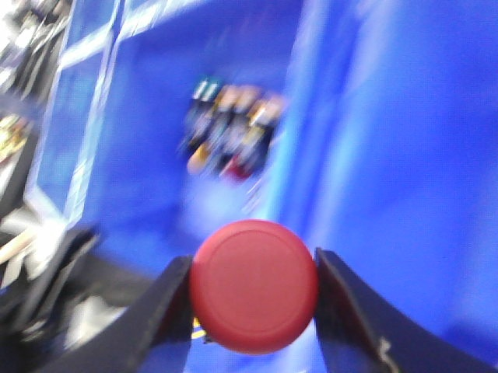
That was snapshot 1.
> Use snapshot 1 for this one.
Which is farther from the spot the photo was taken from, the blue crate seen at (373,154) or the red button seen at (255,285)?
the blue crate
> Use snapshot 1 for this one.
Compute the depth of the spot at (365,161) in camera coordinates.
~0.194 meters
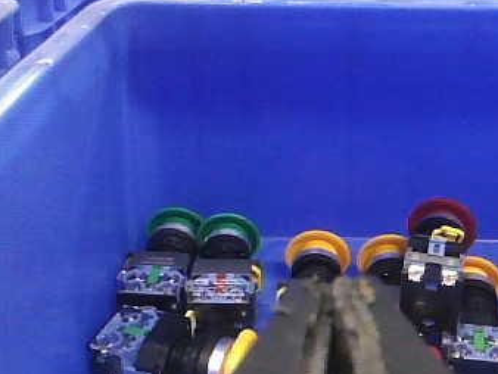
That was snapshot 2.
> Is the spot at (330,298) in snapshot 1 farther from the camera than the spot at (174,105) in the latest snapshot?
no
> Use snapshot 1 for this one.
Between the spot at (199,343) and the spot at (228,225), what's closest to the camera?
the spot at (228,225)
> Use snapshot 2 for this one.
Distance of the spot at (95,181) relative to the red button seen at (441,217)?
~0.182 meters
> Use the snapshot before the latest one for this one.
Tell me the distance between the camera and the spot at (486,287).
~0.293 meters
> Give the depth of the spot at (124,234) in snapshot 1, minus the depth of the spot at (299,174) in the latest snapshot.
0.127 meters
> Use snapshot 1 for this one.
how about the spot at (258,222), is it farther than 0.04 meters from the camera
yes
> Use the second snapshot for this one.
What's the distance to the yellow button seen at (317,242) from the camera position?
~0.416 meters
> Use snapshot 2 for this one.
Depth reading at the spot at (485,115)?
~0.418 meters
